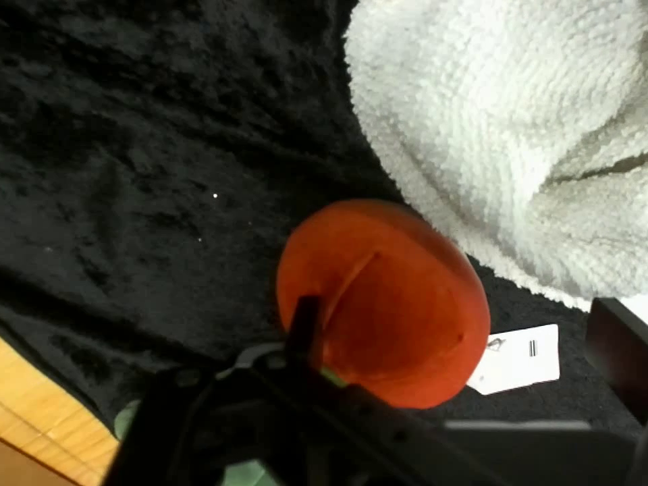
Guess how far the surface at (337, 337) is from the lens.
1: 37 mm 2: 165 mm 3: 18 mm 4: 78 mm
2: 165 mm

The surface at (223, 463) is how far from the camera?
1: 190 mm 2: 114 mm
2: 114 mm

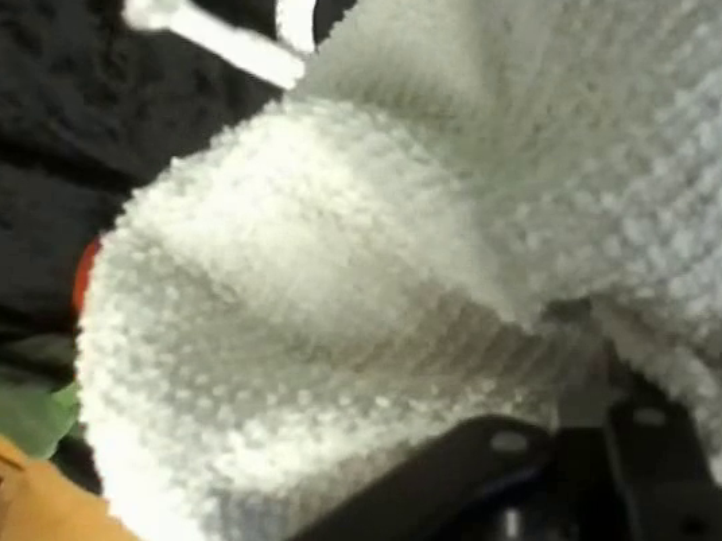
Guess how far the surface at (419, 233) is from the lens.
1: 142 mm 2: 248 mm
1: 142 mm

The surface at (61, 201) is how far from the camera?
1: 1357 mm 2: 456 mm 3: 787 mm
2: 456 mm

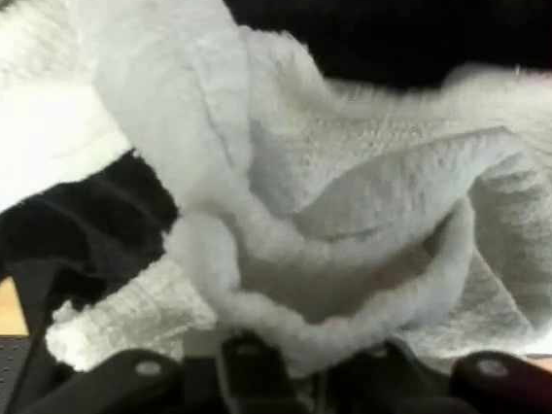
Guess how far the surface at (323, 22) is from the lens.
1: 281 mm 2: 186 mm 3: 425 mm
1: 281 mm

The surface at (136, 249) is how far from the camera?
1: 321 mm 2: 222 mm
1: 321 mm

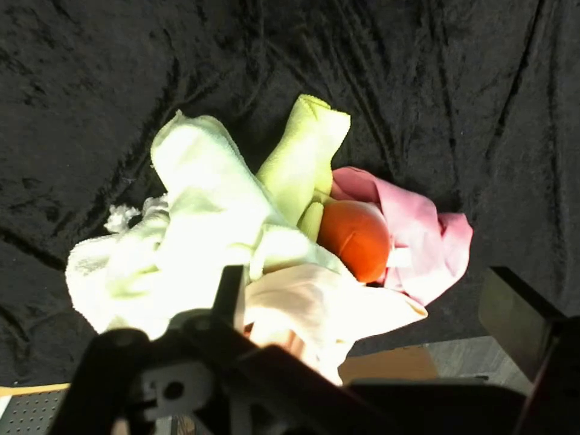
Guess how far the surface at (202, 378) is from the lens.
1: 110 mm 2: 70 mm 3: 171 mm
1: 110 mm

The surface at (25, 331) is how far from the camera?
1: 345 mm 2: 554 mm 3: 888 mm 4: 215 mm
2: 554 mm

